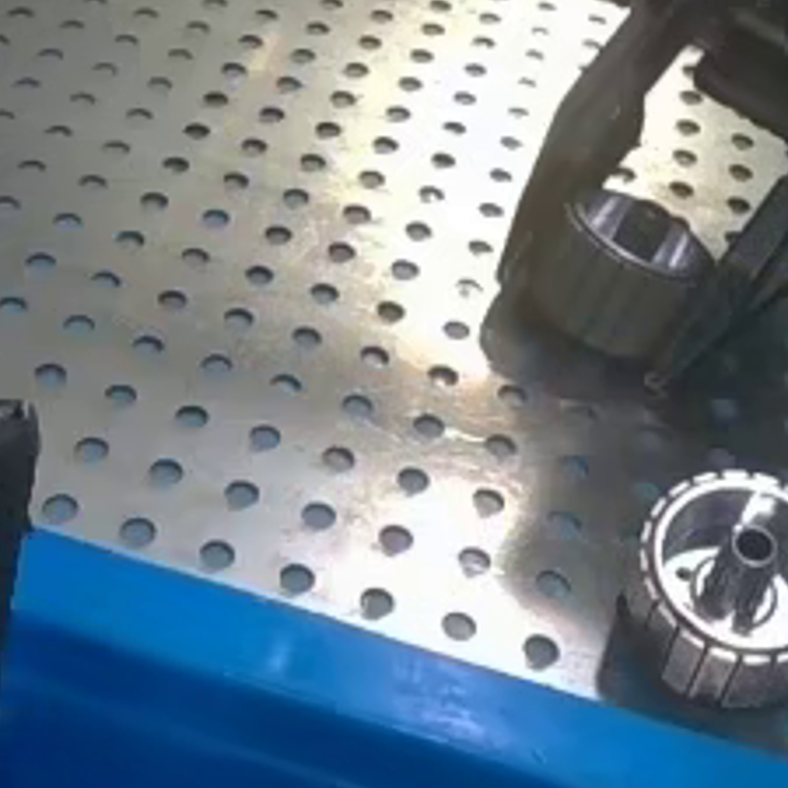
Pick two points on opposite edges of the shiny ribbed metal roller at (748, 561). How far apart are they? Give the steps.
True size ≈ 4.0 cm
Edge pixels: (712, 701), (771, 477)
Apparent size = √((771 − 712)² + (701 − 477)²) = 232 px
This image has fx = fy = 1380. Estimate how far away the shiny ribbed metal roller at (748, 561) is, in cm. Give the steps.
Distance from the camera = focal length × true size / apparent size = 1380 × 4.0 / 232 = 23.8 cm
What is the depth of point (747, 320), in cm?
29.6
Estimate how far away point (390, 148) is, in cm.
35.2
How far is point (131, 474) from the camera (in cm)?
26.0
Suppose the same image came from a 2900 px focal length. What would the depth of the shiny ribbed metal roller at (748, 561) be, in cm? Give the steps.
Distance from the camera = focal length × true size / apparent size = 2900 × 4.0 / 232 = 50.0 cm
